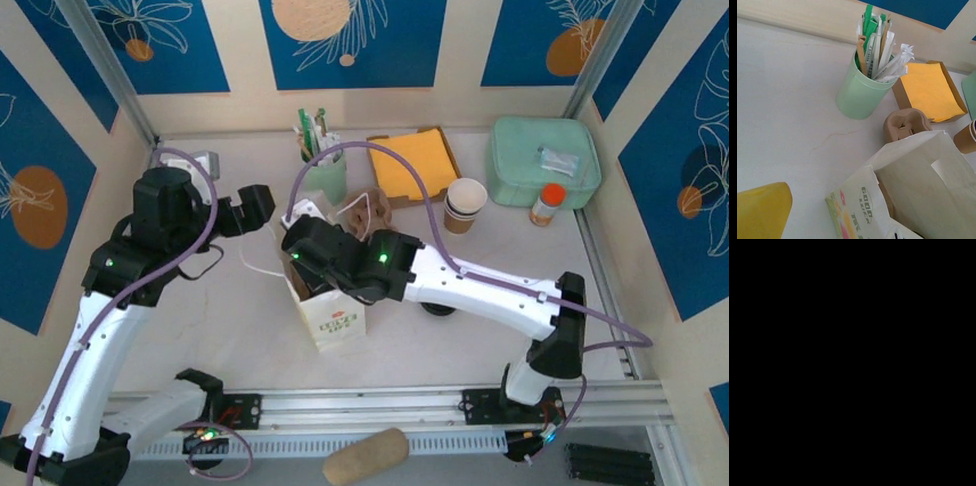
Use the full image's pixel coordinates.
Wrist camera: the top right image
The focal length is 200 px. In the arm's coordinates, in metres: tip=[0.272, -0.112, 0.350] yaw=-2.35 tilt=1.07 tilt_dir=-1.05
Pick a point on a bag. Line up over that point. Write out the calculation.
Bag: at (944, 189)
Spot straight below the gripper: (809, 227)
Offset right in the picture ≈ 0.146 m
Offset up in the picture ≈ 0.039 m
Picture right, in the arm's axes = (cos(yaw), sin(yaw)) = (cos(-2.35), sin(-2.35)) = (-0.703, -0.711)
Picture up, in the arm's axes = (-sin(yaw), cos(yaw)) = (0.711, -0.703)
Move = offset right · picture right + offset up · picture up = 0.146 · (-0.703, -0.711) + 0.039 · (0.711, -0.703) = (-0.075, -0.131) m
Goal = tip + move = (0.272, -0.112) + (-0.075, -0.131) = (0.197, -0.243) m
Length of the move = √((-0.075)² + (-0.131)²) = 0.151 m
Lined up before the move (within 0.02 m)? 0.151 ≥ 0.02, so no
